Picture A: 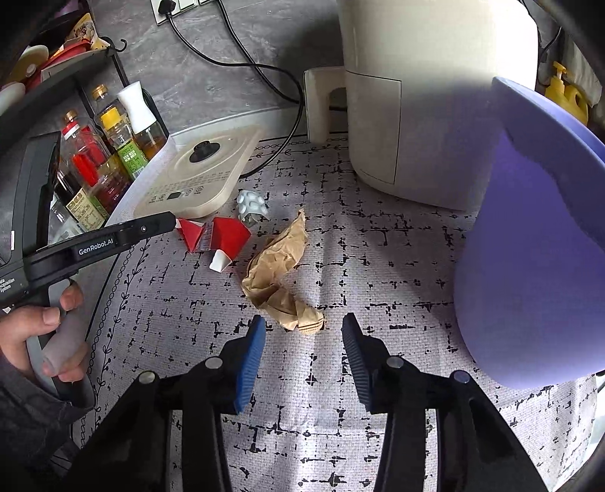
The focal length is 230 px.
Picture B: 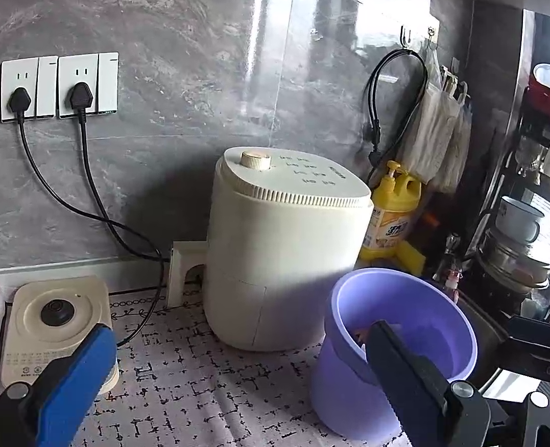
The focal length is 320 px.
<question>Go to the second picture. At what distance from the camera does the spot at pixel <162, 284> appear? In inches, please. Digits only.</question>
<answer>21.0</answer>
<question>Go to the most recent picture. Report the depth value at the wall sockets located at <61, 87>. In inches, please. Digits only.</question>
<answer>12.7</answer>
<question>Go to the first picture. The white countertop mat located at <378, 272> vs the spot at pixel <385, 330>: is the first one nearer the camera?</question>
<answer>no</answer>
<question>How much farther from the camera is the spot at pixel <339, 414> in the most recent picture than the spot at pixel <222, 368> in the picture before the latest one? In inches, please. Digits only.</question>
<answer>9.8</answer>
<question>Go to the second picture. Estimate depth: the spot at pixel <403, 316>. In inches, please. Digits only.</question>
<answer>16.3</answer>
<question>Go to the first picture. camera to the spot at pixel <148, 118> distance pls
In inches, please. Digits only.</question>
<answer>12.1</answer>
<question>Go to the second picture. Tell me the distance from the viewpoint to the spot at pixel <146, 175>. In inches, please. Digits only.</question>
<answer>18.1</answer>
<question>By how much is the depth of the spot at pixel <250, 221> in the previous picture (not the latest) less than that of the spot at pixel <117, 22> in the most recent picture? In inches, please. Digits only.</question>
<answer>2.9</answer>
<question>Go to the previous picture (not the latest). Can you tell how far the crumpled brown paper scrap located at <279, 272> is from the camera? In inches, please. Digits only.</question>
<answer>7.7</answer>
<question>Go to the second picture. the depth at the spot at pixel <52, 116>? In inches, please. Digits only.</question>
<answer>13.1</answer>
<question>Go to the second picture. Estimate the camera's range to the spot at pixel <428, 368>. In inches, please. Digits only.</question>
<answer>3.2</answer>
